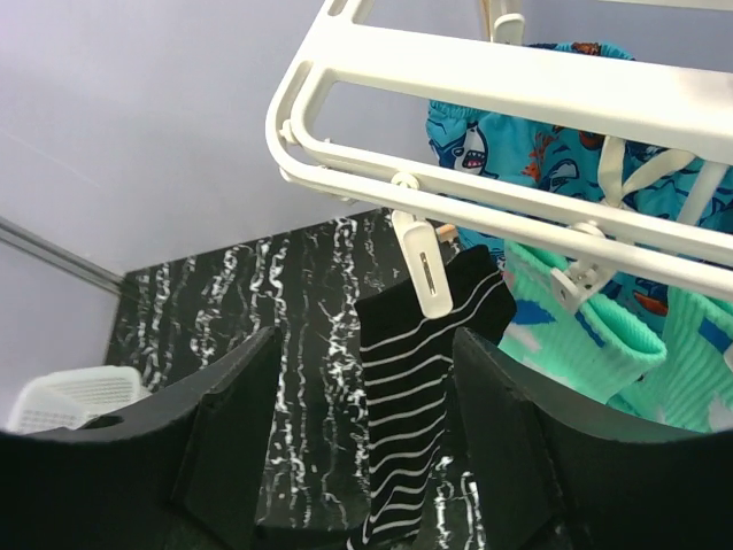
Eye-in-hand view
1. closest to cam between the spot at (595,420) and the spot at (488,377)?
The spot at (595,420) is closer to the camera.
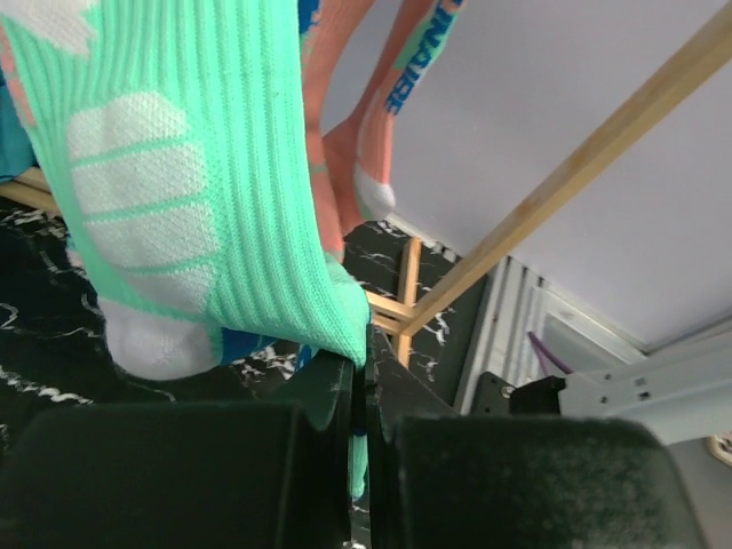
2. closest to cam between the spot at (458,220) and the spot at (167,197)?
The spot at (167,197) is closer to the camera.
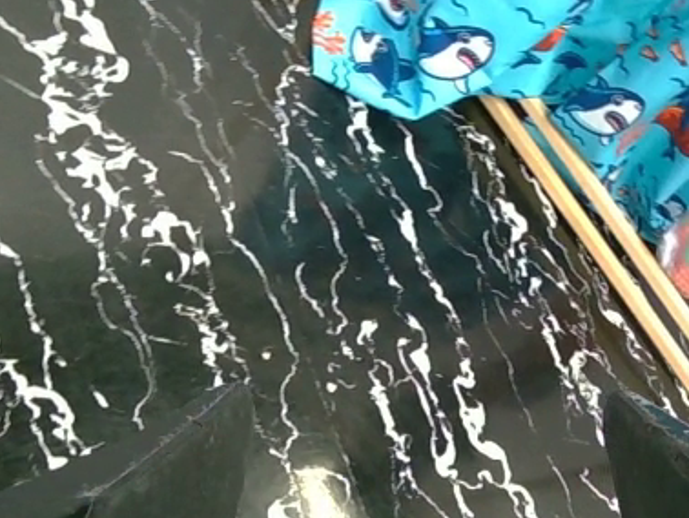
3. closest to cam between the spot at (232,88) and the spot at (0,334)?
The spot at (0,334) is closer to the camera.
